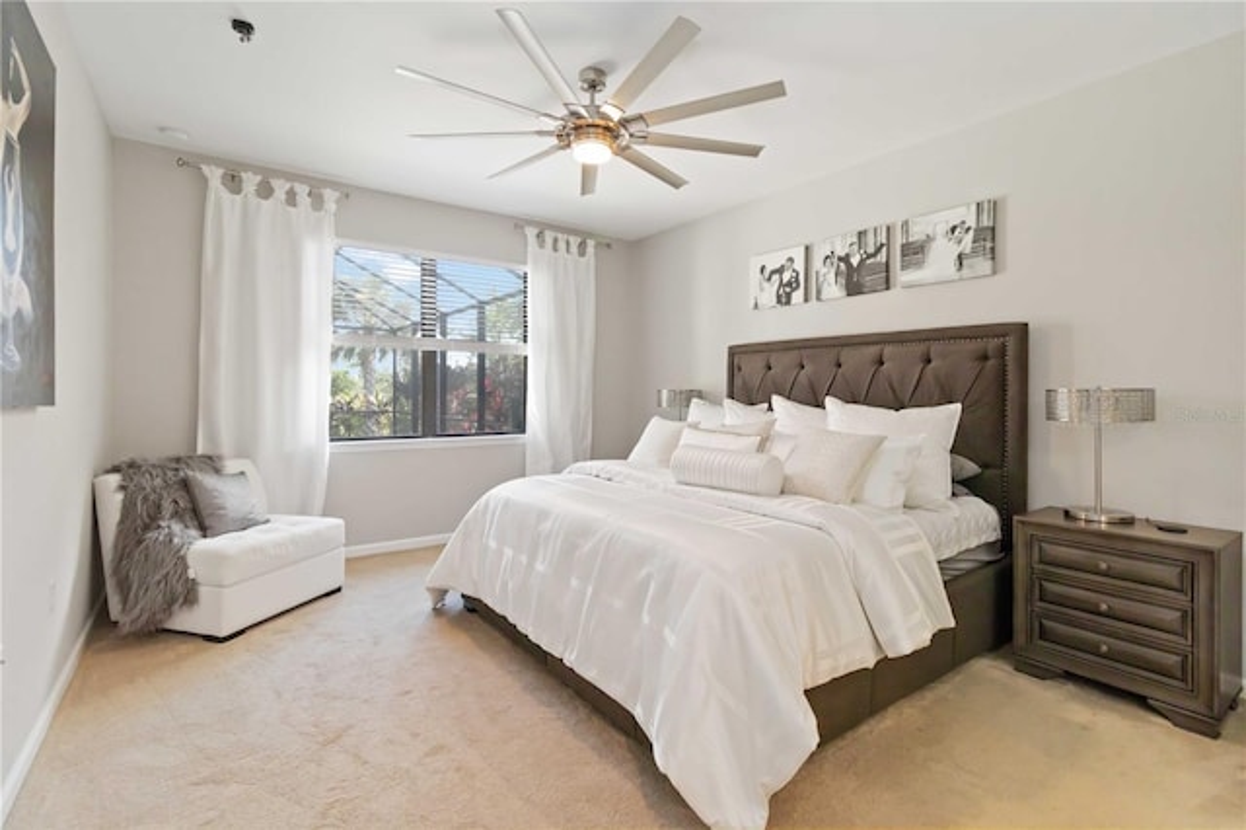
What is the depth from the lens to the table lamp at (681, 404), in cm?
473.0
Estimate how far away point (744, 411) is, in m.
3.71
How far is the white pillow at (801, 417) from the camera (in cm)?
347.1
